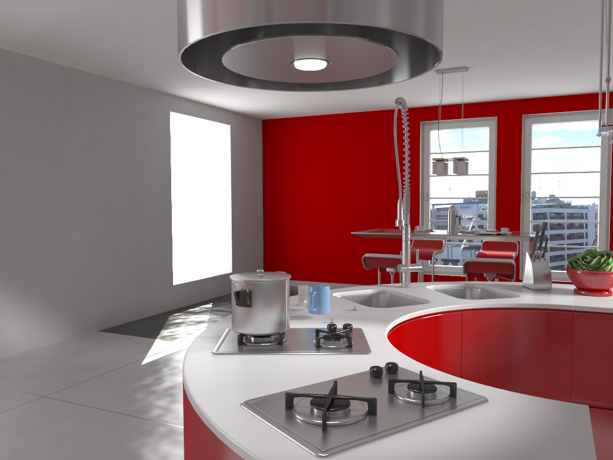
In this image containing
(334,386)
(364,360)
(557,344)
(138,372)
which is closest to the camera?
(334,386)

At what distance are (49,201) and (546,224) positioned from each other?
4238 millimetres

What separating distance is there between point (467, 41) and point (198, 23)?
3.69 metres

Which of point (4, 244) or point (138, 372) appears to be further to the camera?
point (4, 244)

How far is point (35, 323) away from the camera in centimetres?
478

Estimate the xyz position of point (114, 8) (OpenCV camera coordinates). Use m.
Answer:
(-1.28, -1.47, 3.54)

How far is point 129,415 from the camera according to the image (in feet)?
10.7

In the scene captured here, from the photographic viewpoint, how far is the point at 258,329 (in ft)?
5.09

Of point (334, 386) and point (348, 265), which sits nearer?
point (334, 386)

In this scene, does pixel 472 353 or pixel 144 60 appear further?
pixel 144 60

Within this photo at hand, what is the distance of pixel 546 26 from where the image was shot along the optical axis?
3943mm

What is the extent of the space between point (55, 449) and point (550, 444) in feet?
8.86

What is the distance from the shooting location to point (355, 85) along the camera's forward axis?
5.29ft

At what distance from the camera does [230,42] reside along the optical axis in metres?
1.54

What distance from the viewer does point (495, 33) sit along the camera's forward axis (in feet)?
13.5

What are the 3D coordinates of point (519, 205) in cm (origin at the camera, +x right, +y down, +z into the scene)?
(274, -32, 680)

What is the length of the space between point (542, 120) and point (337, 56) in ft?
20.6

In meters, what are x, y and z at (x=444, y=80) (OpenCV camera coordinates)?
(1.48, -1.60, 5.69)

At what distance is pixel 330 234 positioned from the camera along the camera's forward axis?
7949 mm

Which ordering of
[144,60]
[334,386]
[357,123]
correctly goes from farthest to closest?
[357,123] > [144,60] > [334,386]

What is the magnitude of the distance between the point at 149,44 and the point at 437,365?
3517 millimetres

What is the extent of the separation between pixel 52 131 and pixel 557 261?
599 centimetres

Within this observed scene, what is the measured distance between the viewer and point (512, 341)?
2250 mm
